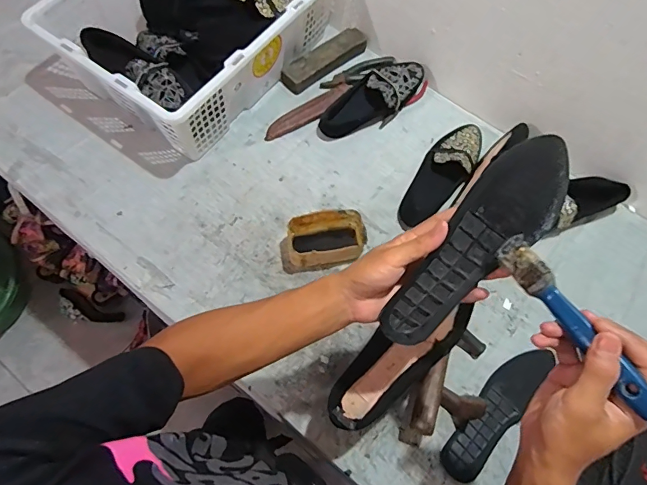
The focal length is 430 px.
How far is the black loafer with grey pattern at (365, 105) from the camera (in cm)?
85.0
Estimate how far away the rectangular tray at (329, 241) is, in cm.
72.6
